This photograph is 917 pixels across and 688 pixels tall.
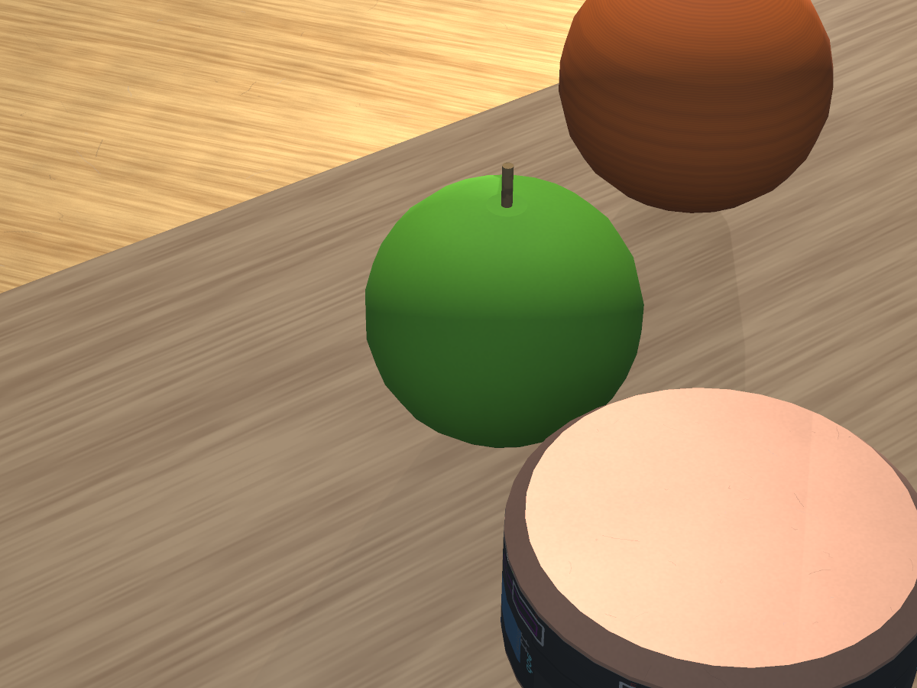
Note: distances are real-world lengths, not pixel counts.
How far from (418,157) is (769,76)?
112 millimetres

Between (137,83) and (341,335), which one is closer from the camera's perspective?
(341,335)

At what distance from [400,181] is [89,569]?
164 millimetres

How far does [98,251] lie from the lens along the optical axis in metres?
1.045

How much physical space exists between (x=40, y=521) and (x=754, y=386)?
0.172m

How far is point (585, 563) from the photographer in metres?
0.328

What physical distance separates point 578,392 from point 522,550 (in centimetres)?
5.5

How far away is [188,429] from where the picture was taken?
0.410 m

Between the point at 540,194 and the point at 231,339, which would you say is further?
the point at 231,339

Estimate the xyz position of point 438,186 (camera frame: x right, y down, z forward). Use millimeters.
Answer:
(-6, -44, 490)

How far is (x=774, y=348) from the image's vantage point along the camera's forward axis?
0.435 m

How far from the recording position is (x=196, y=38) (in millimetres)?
1250

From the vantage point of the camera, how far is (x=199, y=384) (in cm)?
42.2

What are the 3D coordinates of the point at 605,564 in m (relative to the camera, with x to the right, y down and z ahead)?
(0.028, 0.042, 0.328)

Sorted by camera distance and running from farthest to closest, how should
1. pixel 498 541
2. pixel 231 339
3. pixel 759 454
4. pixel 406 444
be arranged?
1. pixel 231 339
2. pixel 406 444
3. pixel 498 541
4. pixel 759 454

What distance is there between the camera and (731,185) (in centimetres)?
45.1

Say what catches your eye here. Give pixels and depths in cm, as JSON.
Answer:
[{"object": "can", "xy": [709, 550], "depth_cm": 33.1}]

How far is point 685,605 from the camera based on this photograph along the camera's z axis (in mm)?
320
